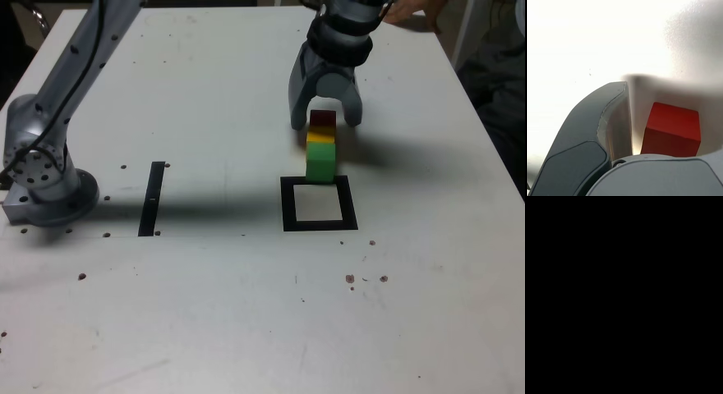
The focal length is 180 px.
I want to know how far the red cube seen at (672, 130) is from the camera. About 5.1 in
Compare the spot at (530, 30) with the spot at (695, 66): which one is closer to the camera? The spot at (695, 66)
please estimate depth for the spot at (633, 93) About 6.6 in
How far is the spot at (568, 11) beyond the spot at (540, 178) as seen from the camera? About 3.4 in
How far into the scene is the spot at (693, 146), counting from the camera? About 4.9 in
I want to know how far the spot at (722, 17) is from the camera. About 4.7 in
